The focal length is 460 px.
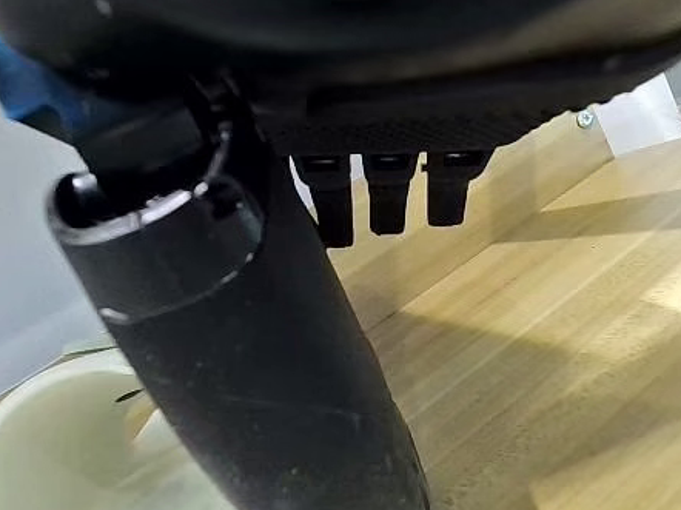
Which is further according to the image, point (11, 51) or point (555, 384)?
point (555, 384)

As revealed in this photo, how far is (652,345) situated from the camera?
13.7cm

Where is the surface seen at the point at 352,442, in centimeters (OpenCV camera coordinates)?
(0.2, 2.8, 6.9)

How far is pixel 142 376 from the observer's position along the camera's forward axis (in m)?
0.06

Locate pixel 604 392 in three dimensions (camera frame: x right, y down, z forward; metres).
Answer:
(0.073, 0.038, 0.130)

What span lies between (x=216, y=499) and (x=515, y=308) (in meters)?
0.14

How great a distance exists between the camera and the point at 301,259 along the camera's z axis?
0.06 meters

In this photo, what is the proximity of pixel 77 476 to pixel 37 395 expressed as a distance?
3.6 centimetres

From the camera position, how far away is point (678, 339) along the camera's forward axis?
5.22 inches

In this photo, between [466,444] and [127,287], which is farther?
[466,444]

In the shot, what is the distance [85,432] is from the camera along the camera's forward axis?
15.6 centimetres

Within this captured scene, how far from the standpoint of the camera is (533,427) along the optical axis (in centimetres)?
13.2

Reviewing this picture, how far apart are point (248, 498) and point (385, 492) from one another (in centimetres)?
2.3

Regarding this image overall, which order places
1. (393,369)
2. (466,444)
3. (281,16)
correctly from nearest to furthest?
(281,16) → (466,444) → (393,369)

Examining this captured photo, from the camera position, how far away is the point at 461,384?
0.559 ft

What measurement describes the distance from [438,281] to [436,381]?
94 mm

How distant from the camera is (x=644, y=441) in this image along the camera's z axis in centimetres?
10.8

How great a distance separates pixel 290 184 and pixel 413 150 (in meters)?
0.03

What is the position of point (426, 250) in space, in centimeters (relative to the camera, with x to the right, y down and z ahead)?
(4.8, -0.3, 26.6)

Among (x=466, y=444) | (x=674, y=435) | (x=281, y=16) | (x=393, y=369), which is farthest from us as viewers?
(x=393, y=369)

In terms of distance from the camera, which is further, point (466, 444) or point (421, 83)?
point (466, 444)

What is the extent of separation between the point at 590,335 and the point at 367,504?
11.5cm

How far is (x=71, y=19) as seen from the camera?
48 mm
